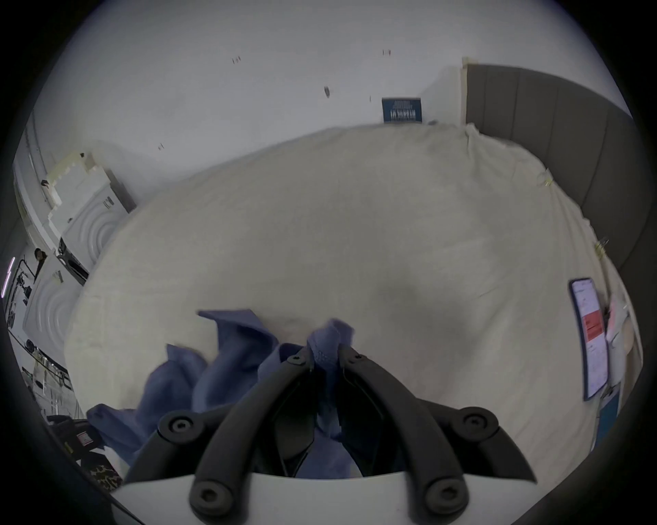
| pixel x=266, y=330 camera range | 18.9cm |
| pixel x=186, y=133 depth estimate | 69.3cm |
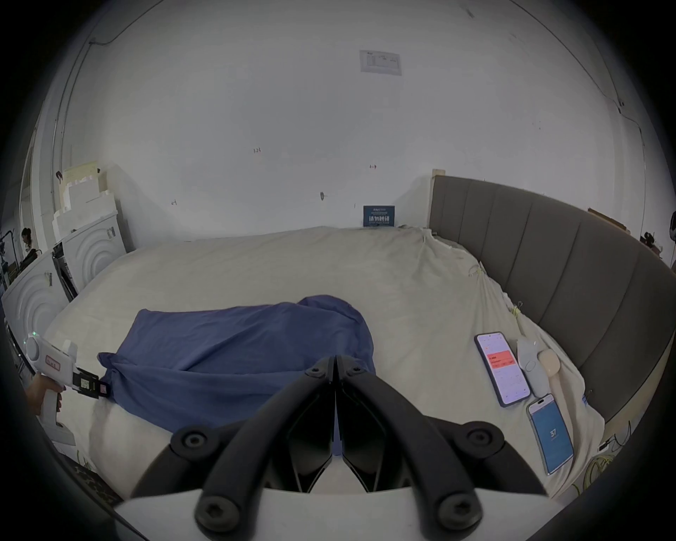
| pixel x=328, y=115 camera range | 81.8cm |
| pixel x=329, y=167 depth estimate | 95.1cm |
